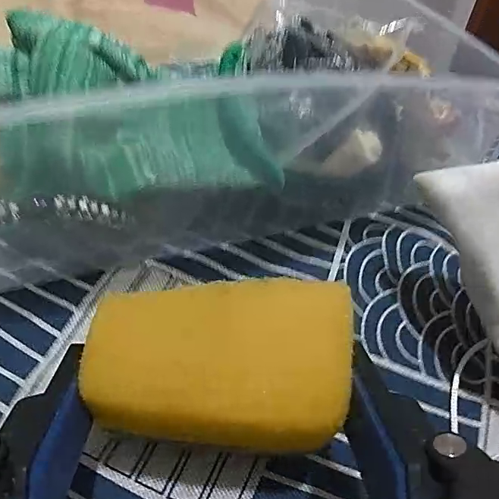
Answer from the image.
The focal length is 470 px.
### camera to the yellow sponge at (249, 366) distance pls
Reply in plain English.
Somewhere near 10.0 centimetres.

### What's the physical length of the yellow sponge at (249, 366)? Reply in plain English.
My estimate is 6.2 centimetres.

